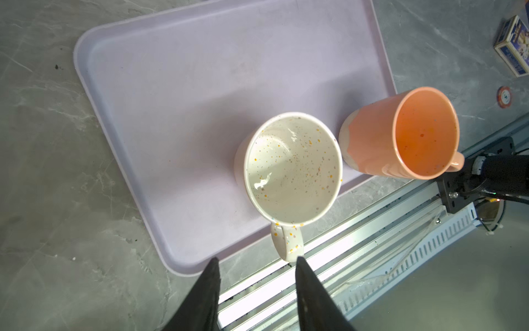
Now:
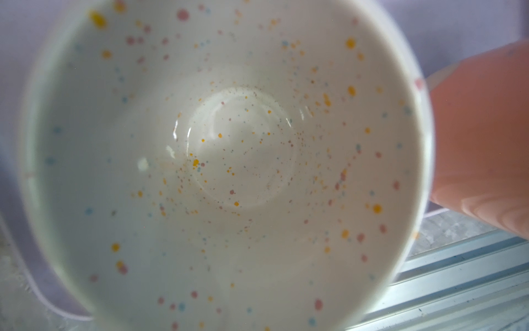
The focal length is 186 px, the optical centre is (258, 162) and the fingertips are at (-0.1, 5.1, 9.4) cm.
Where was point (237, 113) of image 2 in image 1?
[263, 147]
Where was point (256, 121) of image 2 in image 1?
[272, 150]
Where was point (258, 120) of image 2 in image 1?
[273, 150]
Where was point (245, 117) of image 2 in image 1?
[267, 149]
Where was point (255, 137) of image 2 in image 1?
[273, 159]
